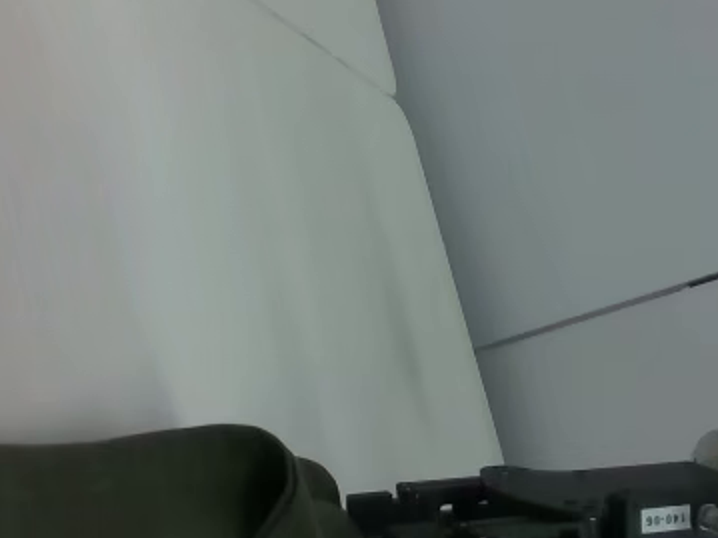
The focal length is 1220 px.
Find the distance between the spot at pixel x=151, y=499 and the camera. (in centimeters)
I'd say 39.4cm.

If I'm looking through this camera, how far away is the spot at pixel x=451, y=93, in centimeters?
Maybe 97.4cm.

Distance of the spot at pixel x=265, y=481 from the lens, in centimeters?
About 44.3cm from the camera.

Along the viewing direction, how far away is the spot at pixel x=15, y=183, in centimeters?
It's about 43.3cm away.

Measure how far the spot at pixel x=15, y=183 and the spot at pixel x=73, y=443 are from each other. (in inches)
Roughly 3.7in.

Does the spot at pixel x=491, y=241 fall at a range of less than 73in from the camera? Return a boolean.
True

